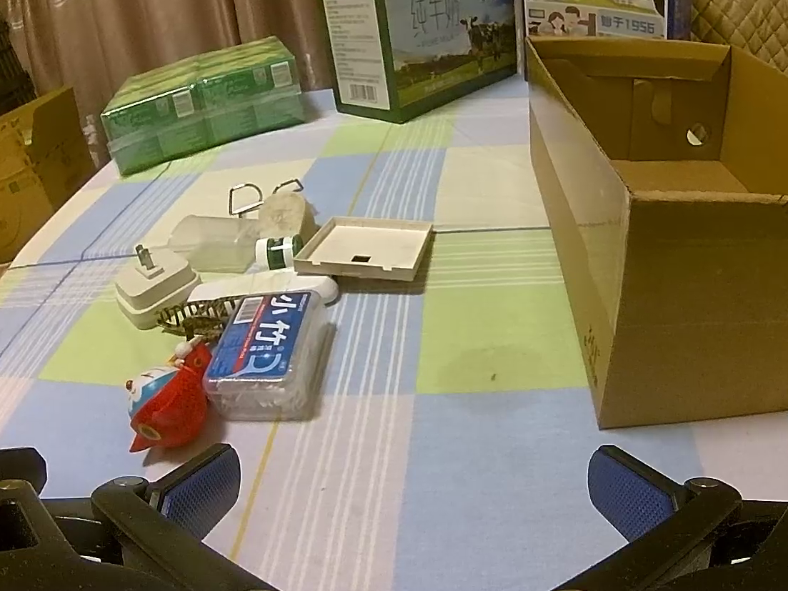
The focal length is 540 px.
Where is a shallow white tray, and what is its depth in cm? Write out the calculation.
Pixel: (369, 249)
Opposite edges: (307, 243), (427, 253)
Size in pixels = sqrt((427 - 307)^2 + (253 - 243)^2) = 120 px
Actual size ≈ 9.4 cm
Distance from the camera = focal length * actual size / size in pixels = 540 * 9.4 / 120 = 42.3 cm
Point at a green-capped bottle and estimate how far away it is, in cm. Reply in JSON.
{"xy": [276, 251], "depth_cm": 38.9}
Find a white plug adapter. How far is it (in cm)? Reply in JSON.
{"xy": [154, 292], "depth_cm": 36.8}
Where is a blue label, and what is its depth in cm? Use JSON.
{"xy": [268, 356], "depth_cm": 28.7}
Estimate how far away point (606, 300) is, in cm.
23.0
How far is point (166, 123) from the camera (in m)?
0.606
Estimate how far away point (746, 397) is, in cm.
23.8
